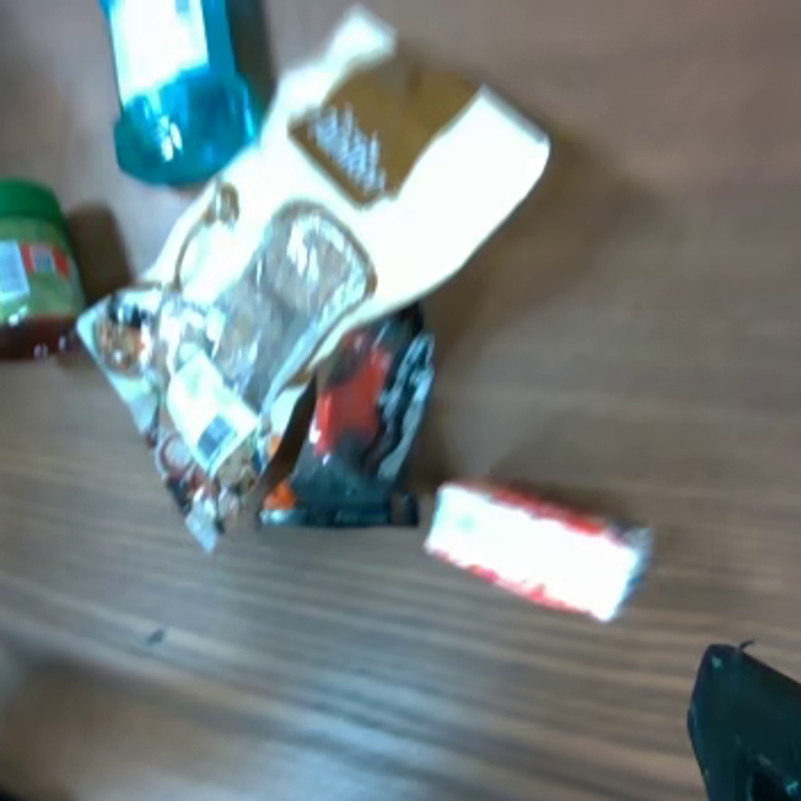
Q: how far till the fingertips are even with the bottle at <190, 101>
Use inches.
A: 12.5
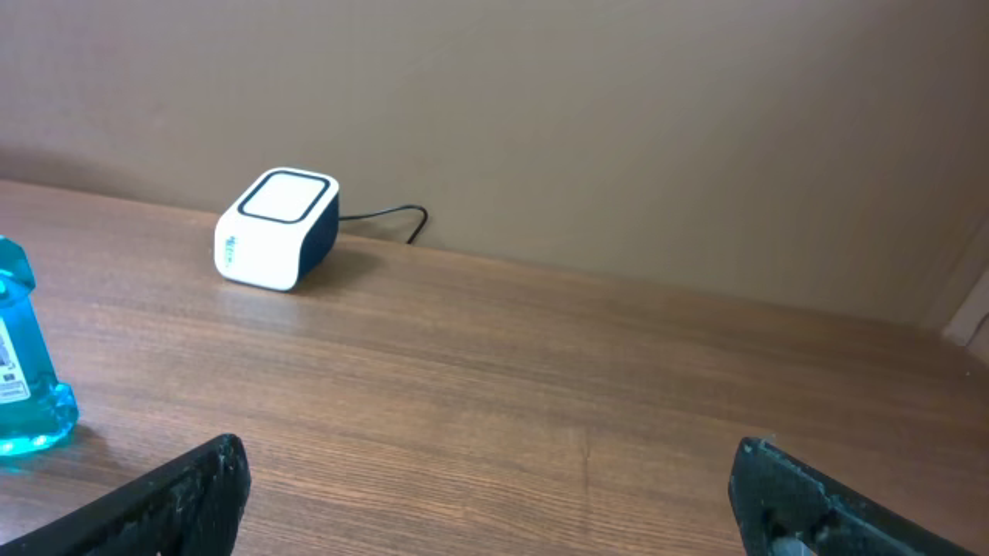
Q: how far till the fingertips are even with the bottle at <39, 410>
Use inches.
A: 6.0
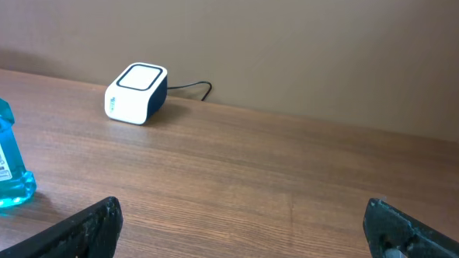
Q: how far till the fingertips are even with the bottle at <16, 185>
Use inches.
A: 6.1
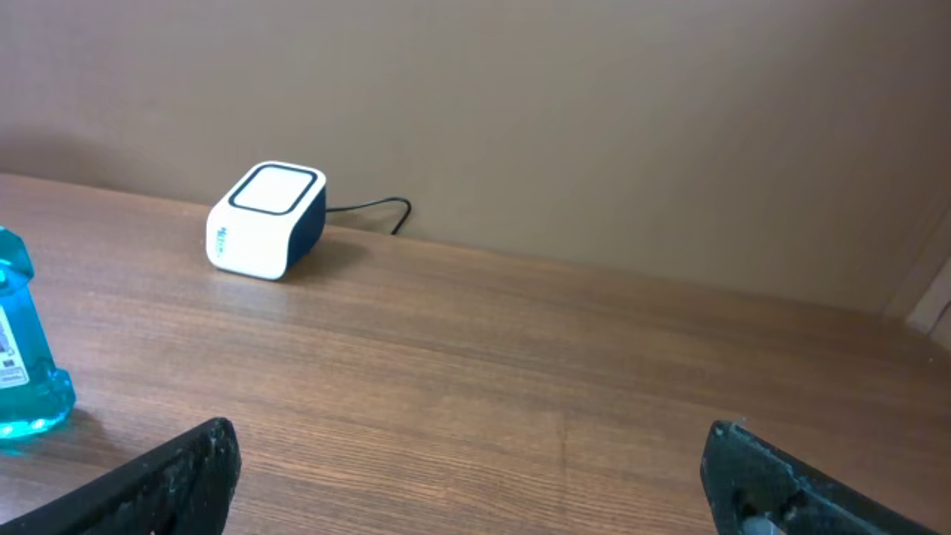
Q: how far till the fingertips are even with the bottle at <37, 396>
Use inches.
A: 5.9
